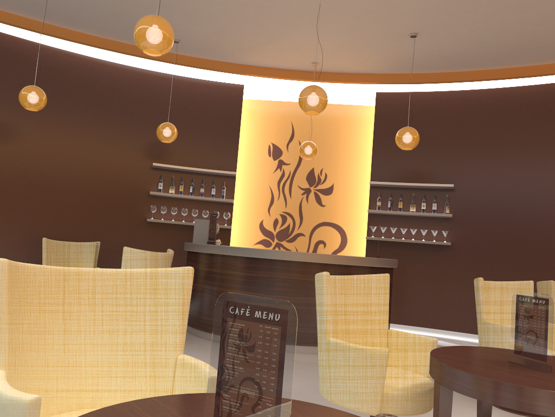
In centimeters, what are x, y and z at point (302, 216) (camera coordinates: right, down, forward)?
(44, 15, 857)

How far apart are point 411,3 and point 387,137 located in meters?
2.62

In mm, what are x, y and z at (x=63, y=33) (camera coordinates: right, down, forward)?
(-3054, -2497, 6865)

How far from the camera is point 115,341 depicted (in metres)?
1.89

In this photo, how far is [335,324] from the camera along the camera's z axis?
2.89 metres

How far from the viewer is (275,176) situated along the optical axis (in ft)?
28.5

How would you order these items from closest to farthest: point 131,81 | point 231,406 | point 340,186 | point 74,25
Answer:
point 231,406 → point 74,25 → point 131,81 → point 340,186

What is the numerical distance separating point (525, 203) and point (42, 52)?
7340mm

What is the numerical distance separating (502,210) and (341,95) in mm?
3271

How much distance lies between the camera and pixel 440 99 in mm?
7600

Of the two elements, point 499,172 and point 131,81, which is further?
point 131,81

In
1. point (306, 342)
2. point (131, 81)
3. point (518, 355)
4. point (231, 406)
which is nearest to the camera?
point (231, 406)

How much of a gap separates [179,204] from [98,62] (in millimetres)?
2512

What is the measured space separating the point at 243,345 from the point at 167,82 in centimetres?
738

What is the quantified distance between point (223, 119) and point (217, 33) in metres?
1.64

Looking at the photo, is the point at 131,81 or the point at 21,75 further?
the point at 131,81

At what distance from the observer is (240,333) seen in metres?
1.05

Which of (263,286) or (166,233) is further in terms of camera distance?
(166,233)

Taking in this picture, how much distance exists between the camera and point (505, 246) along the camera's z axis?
275 inches

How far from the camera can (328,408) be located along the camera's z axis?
1370 millimetres

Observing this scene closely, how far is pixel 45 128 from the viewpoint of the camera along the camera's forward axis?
7.01 metres

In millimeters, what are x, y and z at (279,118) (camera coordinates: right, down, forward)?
(44, -1646, 8769)

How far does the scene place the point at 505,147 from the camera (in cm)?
714
